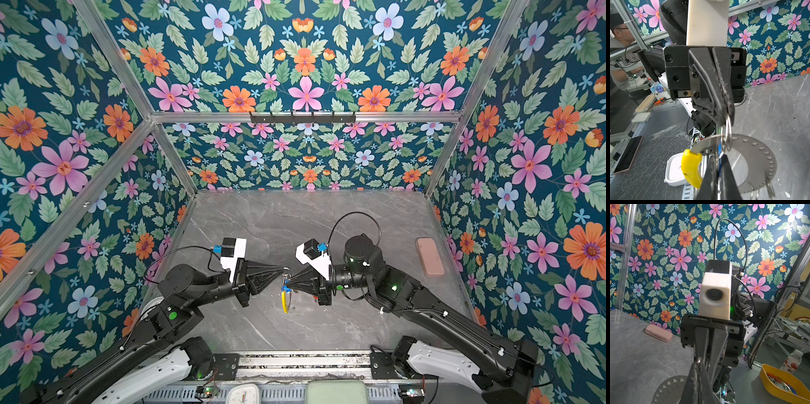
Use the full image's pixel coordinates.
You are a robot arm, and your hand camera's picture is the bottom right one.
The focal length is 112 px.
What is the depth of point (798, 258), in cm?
60.2
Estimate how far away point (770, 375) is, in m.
0.688
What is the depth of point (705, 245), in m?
0.671
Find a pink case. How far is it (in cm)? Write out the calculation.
Position in the image: (658, 333)
Opposite edges: (646, 327), (671, 338)
Span in pixels = √((671 − 646)² + (338 − 327)²) = 27 px
True span ≈ 16.9 cm
Depth = focal length × true span / span in pixels = 112 × 16.9 / 27 = 70.1 cm
